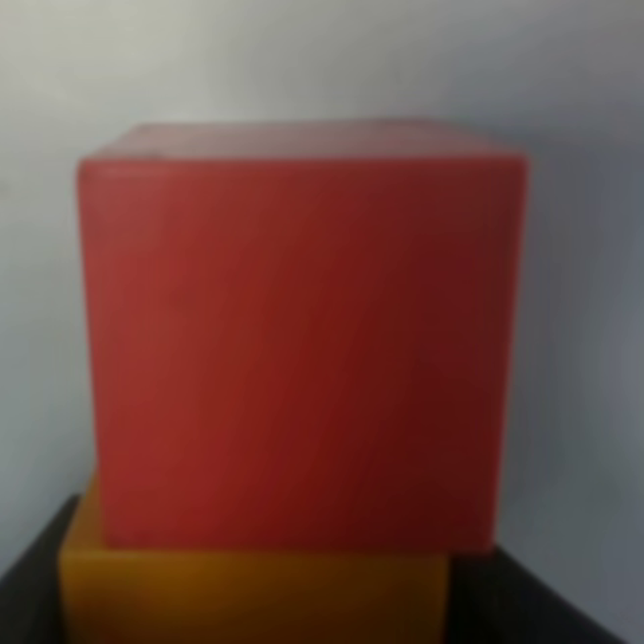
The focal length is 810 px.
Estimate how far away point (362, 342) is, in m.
0.08
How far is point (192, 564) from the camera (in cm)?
9.2
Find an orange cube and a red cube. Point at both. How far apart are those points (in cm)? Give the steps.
Orange cube: at (255, 599), depth ≈ 9.3 cm
Red cube: at (302, 336), depth ≈ 8.0 cm
Gap across the image ≈ 3.0 cm
Depth gap = 9.3 − 8.0 = 1.3 cm
Total distance = √(gap across the image² + depth gap²) = √(3.0² + 1.3²) = 3.3 cm
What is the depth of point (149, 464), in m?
0.09
